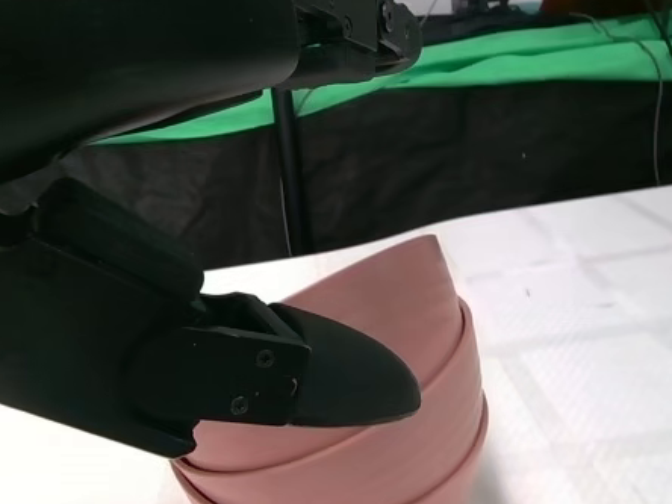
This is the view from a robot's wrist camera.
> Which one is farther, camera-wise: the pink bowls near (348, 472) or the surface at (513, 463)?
surface at (513, 463)
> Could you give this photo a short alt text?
A black robotic gripper beside stacked pink bowls on a white surface.
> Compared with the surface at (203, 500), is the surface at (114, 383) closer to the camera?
yes
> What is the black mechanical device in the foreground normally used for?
It is a gripper, normally used for grasping and moving objects.
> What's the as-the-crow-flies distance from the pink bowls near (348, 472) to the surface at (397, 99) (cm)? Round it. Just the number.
61
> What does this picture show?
A black gripper reaches over a stack of pink bowl-like items on a white surface, with black and green fabric in the background.
